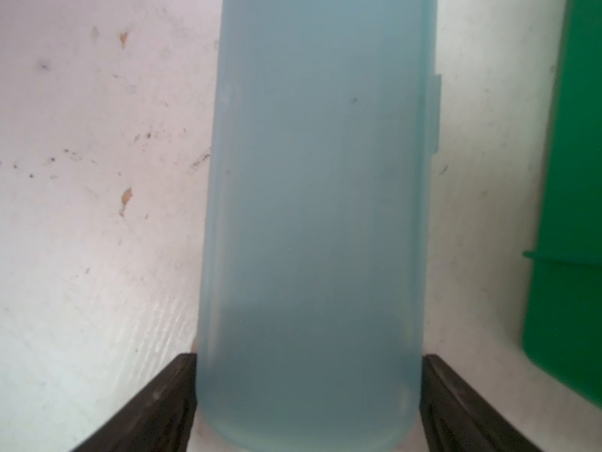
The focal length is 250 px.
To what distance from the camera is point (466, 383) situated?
7.6 cm

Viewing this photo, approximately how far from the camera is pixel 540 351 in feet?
0.272

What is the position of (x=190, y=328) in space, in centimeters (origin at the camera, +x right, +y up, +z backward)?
(-4.3, -3.8, -10.3)

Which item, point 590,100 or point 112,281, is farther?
point 112,281

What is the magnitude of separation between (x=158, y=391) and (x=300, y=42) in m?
0.125

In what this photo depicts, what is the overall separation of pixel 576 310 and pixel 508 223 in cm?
3.4

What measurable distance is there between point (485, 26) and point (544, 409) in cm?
14.6

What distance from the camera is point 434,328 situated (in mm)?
97

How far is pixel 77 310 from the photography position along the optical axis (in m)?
0.106

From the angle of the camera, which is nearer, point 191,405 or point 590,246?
point 590,246

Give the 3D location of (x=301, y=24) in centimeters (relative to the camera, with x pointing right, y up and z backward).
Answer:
(0.1, 7.5, -10.1)

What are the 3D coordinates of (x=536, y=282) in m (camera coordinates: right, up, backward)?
(0.089, -0.020, -0.089)

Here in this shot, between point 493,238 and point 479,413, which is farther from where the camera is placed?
point 493,238

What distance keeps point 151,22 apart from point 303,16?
64 millimetres

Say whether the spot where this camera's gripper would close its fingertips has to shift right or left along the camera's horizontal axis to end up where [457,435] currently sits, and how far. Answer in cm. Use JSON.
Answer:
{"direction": "right", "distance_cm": 4.2}

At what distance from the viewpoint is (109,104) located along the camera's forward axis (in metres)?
0.109

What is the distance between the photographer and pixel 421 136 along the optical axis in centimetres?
9.6

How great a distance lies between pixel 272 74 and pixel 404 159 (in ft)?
0.195

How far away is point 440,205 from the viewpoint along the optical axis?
0.099m

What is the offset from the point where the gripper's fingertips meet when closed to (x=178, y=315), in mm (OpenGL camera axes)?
(-55, 18, -9)

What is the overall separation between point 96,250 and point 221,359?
6.5cm

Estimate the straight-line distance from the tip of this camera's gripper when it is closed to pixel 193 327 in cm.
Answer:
5.1

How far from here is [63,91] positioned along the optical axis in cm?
11.1

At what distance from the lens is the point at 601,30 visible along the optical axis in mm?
79

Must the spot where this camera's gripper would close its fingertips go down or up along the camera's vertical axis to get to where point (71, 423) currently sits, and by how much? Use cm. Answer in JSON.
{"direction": "down", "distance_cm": 2.2}
